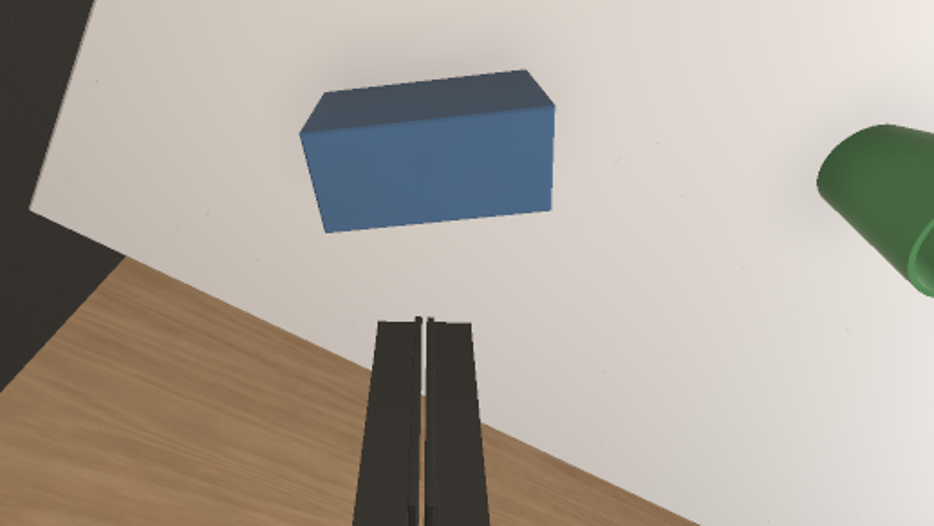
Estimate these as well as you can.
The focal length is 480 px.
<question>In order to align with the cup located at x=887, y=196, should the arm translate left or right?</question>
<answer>Right</answer>
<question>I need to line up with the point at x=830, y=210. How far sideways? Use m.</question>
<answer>0.252 m right</answer>
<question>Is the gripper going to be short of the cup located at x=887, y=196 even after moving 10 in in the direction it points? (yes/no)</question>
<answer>No</answer>
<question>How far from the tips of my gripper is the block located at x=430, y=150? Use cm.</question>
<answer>Approximately 11.3 cm</answer>
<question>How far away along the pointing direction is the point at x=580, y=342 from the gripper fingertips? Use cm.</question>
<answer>Approximately 17.2 cm</answer>
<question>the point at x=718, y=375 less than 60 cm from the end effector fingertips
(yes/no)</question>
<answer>Yes</answer>
